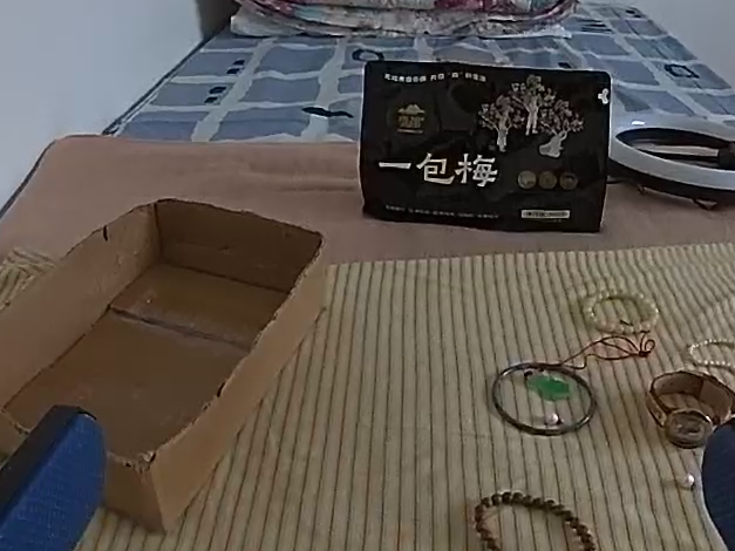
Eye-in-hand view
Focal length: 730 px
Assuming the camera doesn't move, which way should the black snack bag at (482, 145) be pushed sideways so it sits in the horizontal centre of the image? Left
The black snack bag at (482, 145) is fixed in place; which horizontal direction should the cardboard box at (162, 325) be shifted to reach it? Right
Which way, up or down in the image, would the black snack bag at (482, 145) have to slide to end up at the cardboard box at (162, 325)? Down
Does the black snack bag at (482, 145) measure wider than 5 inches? Yes
